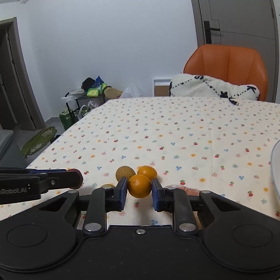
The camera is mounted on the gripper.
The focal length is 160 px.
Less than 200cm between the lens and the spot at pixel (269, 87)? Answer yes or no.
yes

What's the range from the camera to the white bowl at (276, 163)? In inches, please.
The range from the camera to the white bowl at (276, 163) is 5.5in.

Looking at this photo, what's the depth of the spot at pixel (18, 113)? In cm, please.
The depth of the spot at pixel (18, 113) is 240.1cm.

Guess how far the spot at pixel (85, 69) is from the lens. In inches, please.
The z-distance from the camera to the spot at pixel (85, 69) is 71.2in.

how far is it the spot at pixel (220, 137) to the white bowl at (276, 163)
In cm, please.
In the real scene, the spot at pixel (220, 137) and the white bowl at (276, 163) are separated by 12.4cm, point to point.

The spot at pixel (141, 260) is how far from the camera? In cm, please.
The camera sees the spot at pixel (141, 260) at a depth of 4.0cm.

